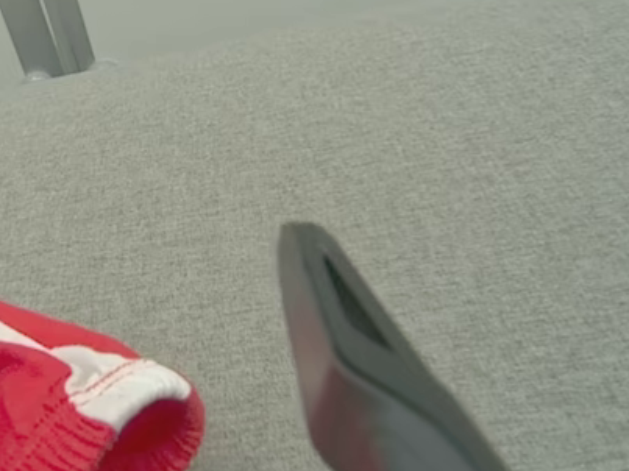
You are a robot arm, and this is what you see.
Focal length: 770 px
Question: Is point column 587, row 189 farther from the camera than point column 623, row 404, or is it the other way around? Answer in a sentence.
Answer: Point column 587, row 189 is further.

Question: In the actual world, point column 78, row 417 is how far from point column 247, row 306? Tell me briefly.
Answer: Roughly 100 mm in a straight line.

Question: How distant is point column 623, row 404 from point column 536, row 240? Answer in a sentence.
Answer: That's roughly 62 mm.

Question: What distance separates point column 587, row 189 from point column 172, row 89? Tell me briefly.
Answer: Roughly 191 mm.

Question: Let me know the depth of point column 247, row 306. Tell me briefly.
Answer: Maybe 249 mm.

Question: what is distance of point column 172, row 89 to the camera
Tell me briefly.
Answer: Estimated at 380 mm.

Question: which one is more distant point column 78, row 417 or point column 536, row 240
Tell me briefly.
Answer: Looks like point column 536, row 240.

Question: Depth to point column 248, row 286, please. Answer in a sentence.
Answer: That's 256 mm.

